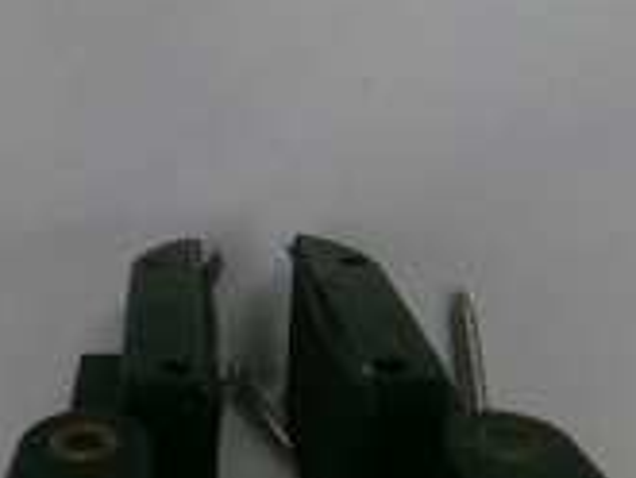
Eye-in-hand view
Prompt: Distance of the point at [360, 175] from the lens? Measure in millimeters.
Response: 151 millimeters or so.

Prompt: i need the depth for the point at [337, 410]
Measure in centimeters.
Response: I'd estimate 8.6 centimeters.

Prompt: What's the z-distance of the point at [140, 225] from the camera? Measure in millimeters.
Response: 150 millimeters from the camera.

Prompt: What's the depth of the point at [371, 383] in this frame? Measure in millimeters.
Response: Roughly 78 millimeters from the viewpoint.

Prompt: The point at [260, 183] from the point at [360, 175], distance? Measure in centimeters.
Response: My estimate is 1.8 centimeters.

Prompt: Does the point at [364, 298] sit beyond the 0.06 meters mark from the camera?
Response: yes

